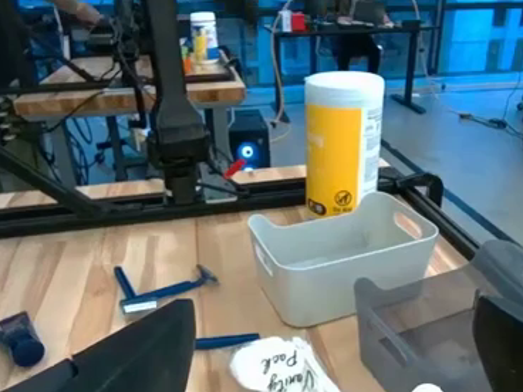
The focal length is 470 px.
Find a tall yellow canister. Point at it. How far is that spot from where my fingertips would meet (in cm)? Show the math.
Where the fingertips would meet: pixel (346, 324), depth ≈ 10.9 cm
Tall yellow canister: pixel (343, 93), depth ≈ 59.2 cm
Forward = object depth - fingertip depth = 59.2 - 10.9 = 48.3 cm
Right of the fingertips ≈ 4.2 cm
Down from the fingertips ≈ -21.3 cm
Total distance = sqrt(forward^2 + right^2 + down^2) = sqrt(48.3^2 + 4.2^2 + (-21.3)^2) = 53.0 cm
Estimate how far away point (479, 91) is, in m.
5.30
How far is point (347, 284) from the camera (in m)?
0.48
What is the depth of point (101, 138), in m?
2.98
